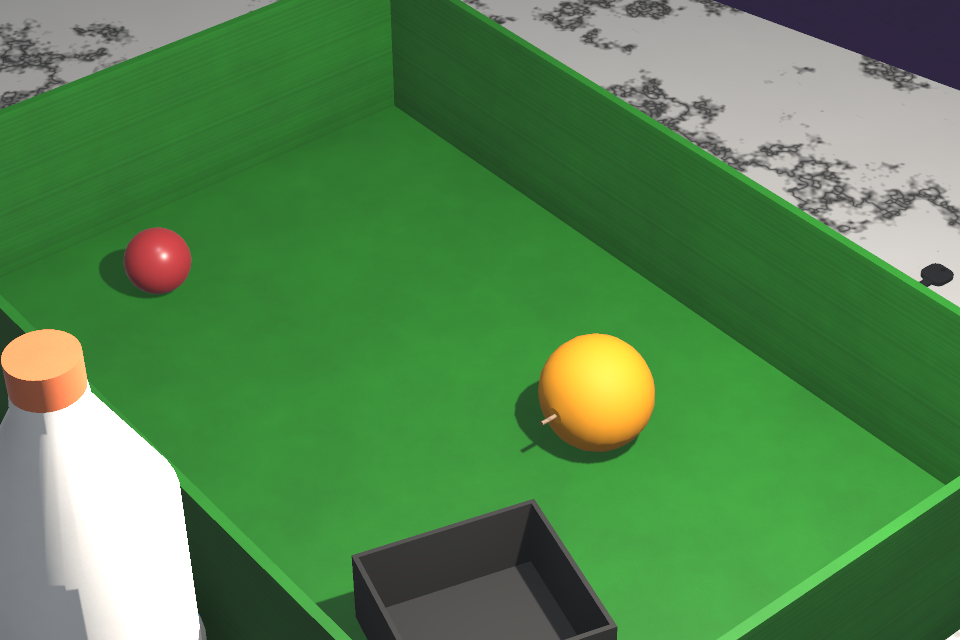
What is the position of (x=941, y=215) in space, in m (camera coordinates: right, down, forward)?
(0.313, -0.071, 1.328)

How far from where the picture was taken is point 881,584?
3.105 feet

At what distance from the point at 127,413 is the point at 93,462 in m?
0.43

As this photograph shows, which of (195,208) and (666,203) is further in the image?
(195,208)

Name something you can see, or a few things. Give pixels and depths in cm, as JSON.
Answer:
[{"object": "ball", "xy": [157, 260], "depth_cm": 123.3}]

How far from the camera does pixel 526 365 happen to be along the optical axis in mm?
1204

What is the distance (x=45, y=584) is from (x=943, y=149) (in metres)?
0.84

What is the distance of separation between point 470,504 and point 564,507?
53mm

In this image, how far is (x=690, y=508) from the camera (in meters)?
1.11

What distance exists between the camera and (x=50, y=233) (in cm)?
128.4

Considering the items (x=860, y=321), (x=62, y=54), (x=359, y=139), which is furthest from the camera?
(x=62, y=54)

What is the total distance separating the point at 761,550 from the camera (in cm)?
108.1

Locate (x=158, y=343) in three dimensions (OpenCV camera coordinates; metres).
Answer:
(-0.201, 0.015, 1.223)

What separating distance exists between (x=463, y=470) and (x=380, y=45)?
39.0 centimetres

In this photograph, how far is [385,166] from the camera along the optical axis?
4.503 ft

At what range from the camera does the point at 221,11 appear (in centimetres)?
154.6

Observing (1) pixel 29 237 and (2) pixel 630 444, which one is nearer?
(2) pixel 630 444

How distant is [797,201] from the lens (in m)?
1.34
